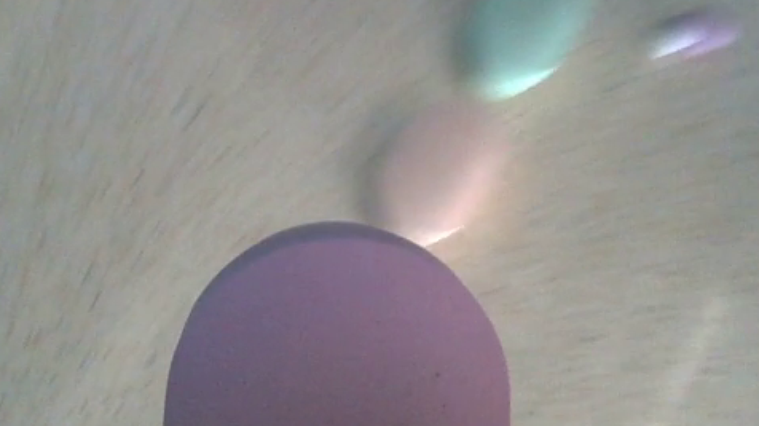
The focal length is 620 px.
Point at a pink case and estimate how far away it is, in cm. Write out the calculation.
Pixel: (440, 174)
Opposite edges: (393, 138), (480, 202)
Span in pixels = √((480 - 393)² + (202 - 138)²) = 108 px
Physical span ≈ 4.2 cm
Distance = focal length × physical span / span in pixels = 620 × 4.2 / 108 = 24.1 cm
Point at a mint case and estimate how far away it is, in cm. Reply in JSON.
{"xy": [525, 21], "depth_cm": 25.2}
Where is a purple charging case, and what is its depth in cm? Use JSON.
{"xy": [337, 420], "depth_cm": 7.1}
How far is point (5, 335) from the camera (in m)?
0.25
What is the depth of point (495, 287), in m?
0.26
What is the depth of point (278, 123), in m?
0.27
